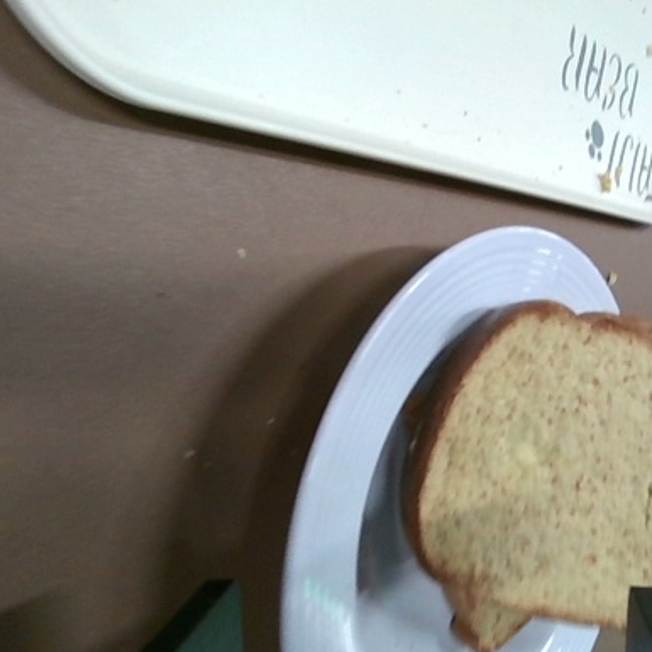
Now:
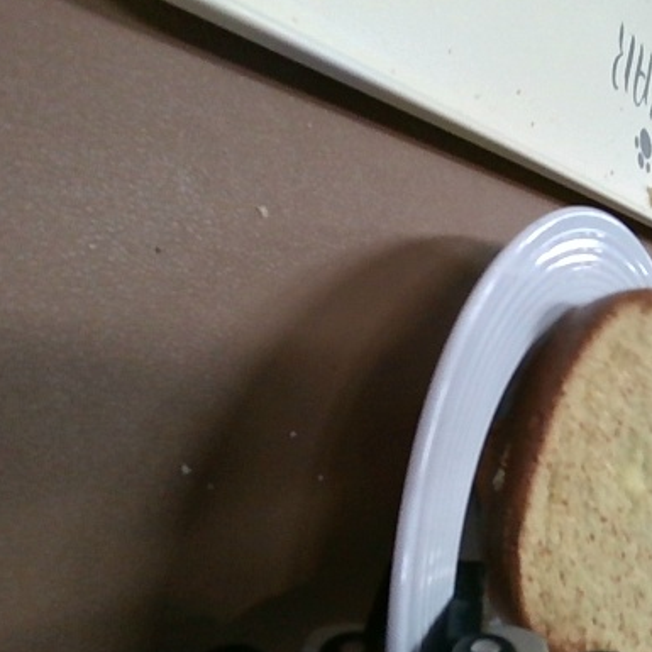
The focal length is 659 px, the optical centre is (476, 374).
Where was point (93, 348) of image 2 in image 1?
[117, 372]
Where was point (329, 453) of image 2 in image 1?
[299, 433]
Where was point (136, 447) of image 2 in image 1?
[151, 440]
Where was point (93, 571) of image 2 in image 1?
[125, 528]
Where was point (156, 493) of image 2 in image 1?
[167, 472]
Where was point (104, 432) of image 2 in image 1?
[127, 431]
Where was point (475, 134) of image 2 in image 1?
[421, 161]
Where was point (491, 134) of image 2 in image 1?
[436, 159]
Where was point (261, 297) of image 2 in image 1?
[241, 319]
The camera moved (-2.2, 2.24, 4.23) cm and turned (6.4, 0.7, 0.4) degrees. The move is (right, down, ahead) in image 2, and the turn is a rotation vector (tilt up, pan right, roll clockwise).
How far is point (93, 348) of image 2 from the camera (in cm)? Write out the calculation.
Same point in image 1: (117, 372)
Lens distortion: small
With the camera's turn undone = (117, 372) rotated by (-6.4, -0.7, -0.4) degrees = (104, 449)
Parallax in y = 449 - 348 = 101 px
Pixels from centre = 449 - 374 = 75 px
Depth = (focal length * move down - pixels from centre * move ahead) / parallax = (659 * 2.24 - 75 * 4.23) / 101 = (1476.16 - 317.25) / 101 = 1158.91 / 101 = 11.5 cm
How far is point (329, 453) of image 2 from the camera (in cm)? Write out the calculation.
Same point in image 1: (299, 433)
Lens distortion: small
With the camera's turn undone = (299, 433) rotated by (-6.4, -0.7, -0.4) degrees = (288, 510)
Parallax in y = 510 - 453 = 57 px
Pixels from centre = 510 - 374 = 136 px
Depth = (focal length * move down - pixels from centre * move ahead) / parallax = (659 * 2.24 - 136 * 4.23) / 57 = (1476.16 - 575.28) / 57 = 900.88 / 57 = 15.8 cm
